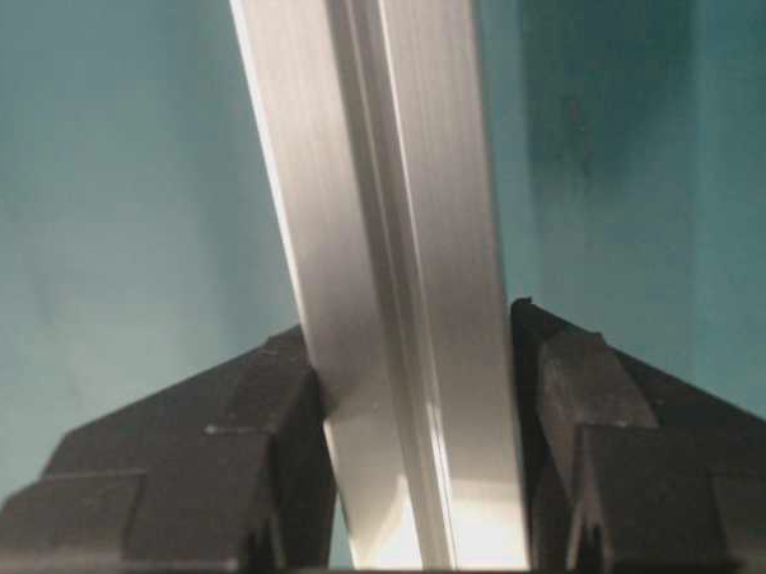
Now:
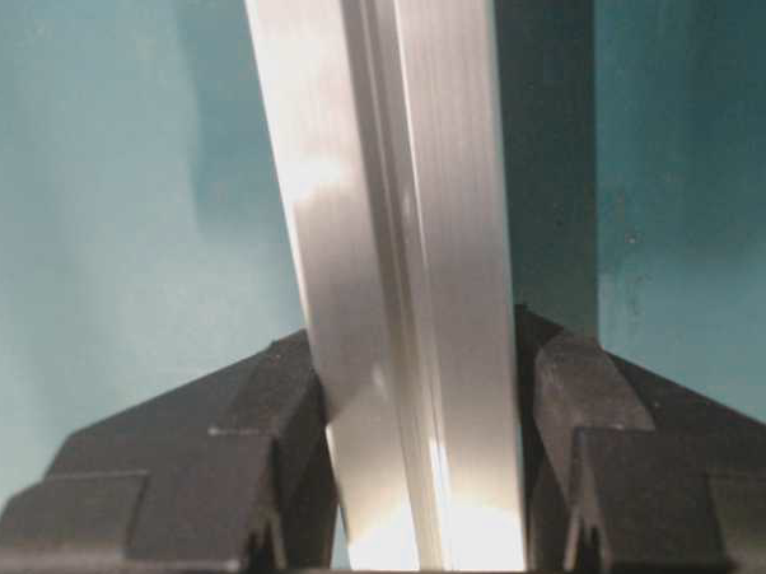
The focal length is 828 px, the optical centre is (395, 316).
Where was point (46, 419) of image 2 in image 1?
[196, 248]
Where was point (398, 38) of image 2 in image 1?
out of view
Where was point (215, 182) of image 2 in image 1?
hidden
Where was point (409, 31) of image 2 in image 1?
out of view
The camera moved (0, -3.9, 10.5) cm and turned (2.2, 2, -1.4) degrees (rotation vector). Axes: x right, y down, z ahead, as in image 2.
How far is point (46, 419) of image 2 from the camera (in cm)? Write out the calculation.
Match in image 1: (196, 248)
Lens distortion: small
With the camera's turn undone = (196, 248) rotated by (-2.2, -2, 1.4) degrees = (167, 274)
Parallax in y = 274 - 419 = -145 px
Pixels from centre = 274 - 316 = -42 px
Depth = (focal length · move down - pixels from centre · move ahead) / parallax = (828 · (-3.9) - (-42) · 10.5) / (-145) = (-3229.2 - (-441)) / (-145) = -2788.2 / (-145) = 19.2 cm
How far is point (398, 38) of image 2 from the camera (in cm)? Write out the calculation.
Match in image 1: out of view, so can't triangulate
Depth by eye ≈ 10.9 cm
